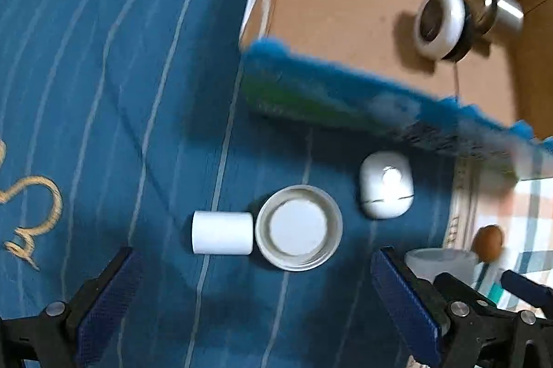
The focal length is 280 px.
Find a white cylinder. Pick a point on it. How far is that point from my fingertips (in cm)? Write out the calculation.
Where the fingertips would meet: at (254, 241), depth ≈ 13.1 cm
White cylinder: at (222, 232), depth ≈ 20.6 cm
Forward = object depth − fingertip depth = 20.6 − 13.1 = 7.5 cm
Right of the fingertips ≈ -2.4 cm
Down from the fingertips ≈ 1.4 cm
Total distance = √(forward² + right² + down²) = √(7.5² + (-2.4)² + 1.4²) = 8.0 cm
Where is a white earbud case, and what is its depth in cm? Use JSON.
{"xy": [386, 184], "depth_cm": 21.4}
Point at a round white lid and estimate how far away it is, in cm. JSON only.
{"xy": [299, 228], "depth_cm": 20.9}
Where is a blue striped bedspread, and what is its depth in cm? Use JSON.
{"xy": [69, 38], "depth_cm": 23.3}
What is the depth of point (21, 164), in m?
0.223
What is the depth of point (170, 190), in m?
0.226
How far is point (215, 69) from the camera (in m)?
0.236
